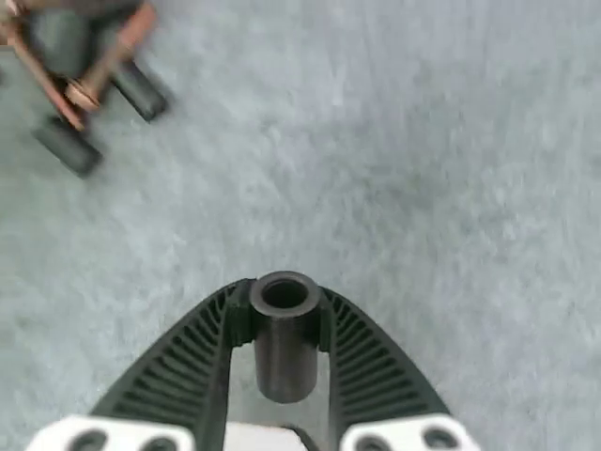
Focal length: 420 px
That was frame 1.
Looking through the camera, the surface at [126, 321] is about 0.25 m away.
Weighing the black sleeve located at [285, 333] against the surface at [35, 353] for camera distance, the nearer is the black sleeve located at [285, 333].
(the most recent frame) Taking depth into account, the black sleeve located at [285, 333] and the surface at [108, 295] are 0.17 m apart.
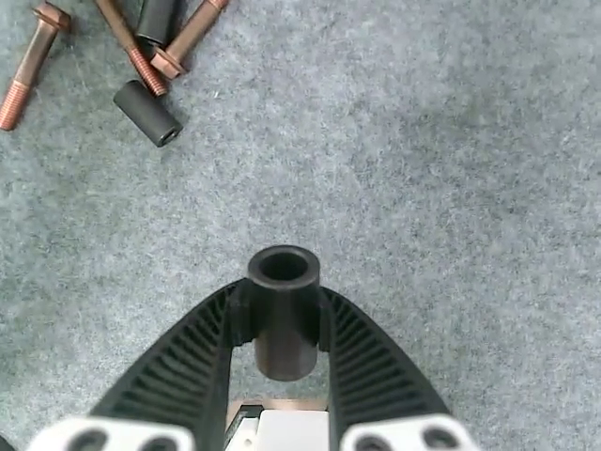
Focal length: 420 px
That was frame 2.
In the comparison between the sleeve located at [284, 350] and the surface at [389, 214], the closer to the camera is the sleeve located at [284, 350].
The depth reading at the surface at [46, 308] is 0.26 m.
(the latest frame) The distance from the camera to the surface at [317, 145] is 0.25 m.
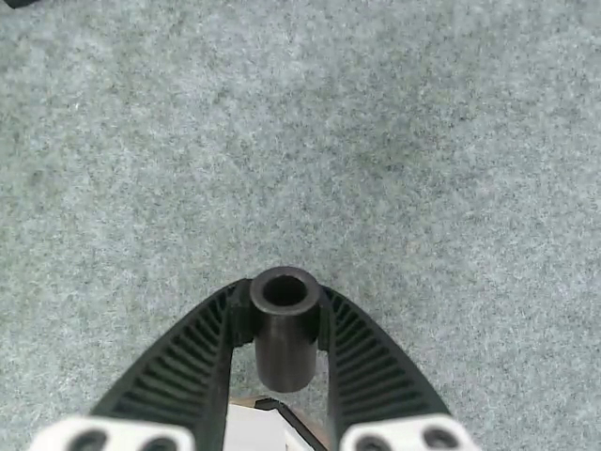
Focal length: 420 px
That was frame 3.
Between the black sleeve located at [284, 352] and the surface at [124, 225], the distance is 0.16 m.
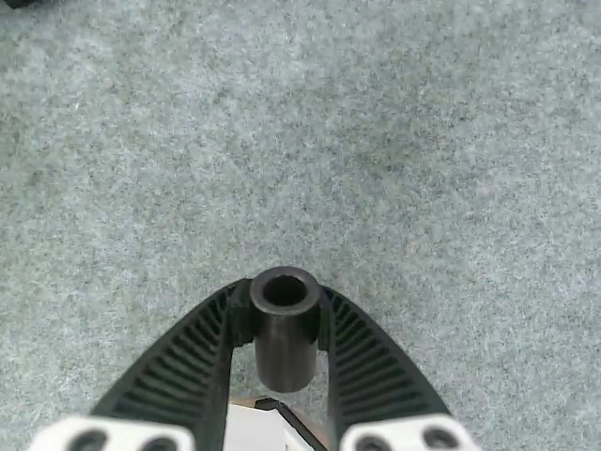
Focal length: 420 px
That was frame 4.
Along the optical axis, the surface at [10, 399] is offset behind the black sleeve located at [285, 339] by 0.12 m.
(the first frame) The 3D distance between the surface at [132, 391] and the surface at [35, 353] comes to 0.21 m.
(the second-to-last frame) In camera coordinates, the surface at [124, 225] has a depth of 0.24 m.
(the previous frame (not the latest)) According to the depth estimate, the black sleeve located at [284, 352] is 0.13 m from the camera.
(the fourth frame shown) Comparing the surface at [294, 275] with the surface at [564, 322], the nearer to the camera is the surface at [294, 275].
